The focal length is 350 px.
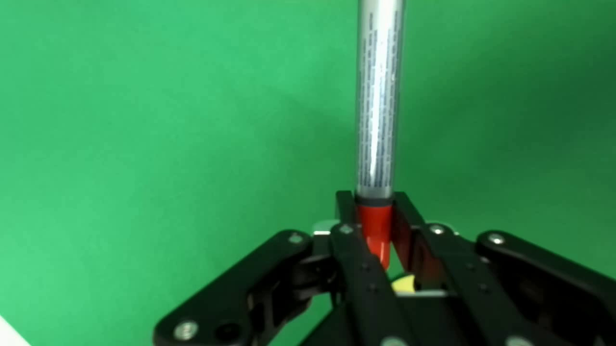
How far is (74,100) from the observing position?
11.19 inches

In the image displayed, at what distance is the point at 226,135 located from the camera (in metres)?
0.28

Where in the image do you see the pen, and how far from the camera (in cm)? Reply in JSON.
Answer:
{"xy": [378, 105], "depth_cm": 14.4}

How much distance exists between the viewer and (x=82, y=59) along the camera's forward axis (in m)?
0.27

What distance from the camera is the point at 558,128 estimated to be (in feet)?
0.84

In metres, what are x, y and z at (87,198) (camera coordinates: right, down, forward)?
(-0.196, 0.021, 0.312)

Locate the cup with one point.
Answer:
[404,283]

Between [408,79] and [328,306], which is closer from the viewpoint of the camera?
[408,79]

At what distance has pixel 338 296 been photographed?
111 mm

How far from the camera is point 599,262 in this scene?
0.924ft

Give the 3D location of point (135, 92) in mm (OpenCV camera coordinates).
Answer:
(-136, -65, 277)

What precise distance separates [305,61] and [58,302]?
1.115 ft

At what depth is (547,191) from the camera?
0.885ft

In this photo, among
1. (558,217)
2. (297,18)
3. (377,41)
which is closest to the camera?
(377,41)

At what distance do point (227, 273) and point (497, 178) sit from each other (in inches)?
9.39

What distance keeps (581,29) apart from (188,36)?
10.65 inches

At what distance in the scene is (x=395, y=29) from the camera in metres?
0.14

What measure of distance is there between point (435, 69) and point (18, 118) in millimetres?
336

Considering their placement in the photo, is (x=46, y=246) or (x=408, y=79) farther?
(x=46, y=246)
